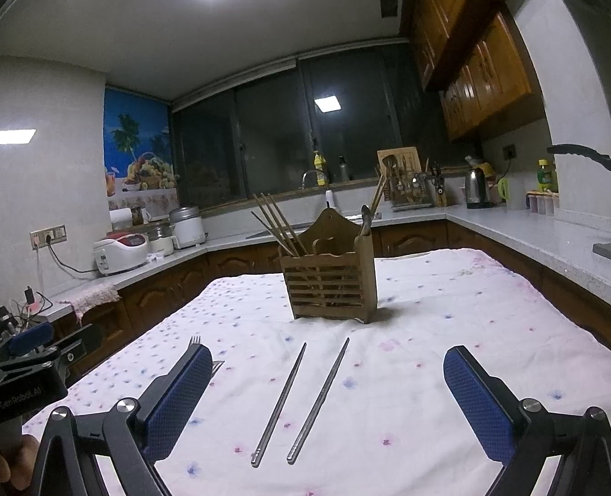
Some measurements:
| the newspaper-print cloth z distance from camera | newspaper-print cloth not visible |
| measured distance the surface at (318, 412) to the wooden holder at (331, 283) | 23.4 cm |
